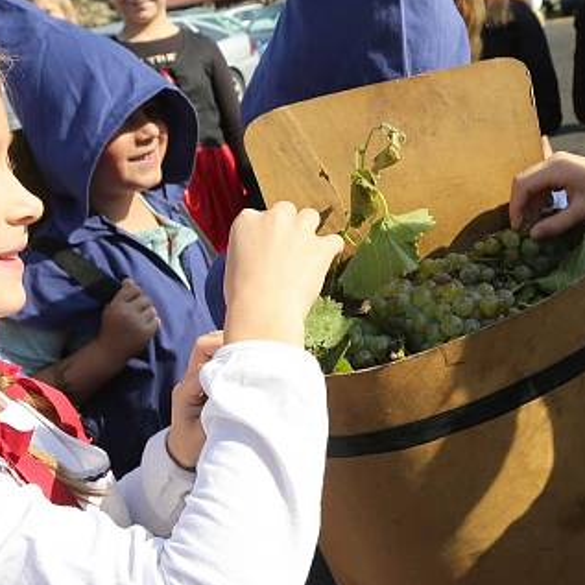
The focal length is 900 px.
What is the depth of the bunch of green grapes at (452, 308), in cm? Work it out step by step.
Opposite edges: (339, 352), (584, 246)
Actual span ≈ 38.0 cm
Span in pixels = √((584 − 339)² + (352 − 246)²) = 267 px
Distance from the camera = focal length × actual span / span in pixels = 900 × 38.0 / 267 = 128.1 cm
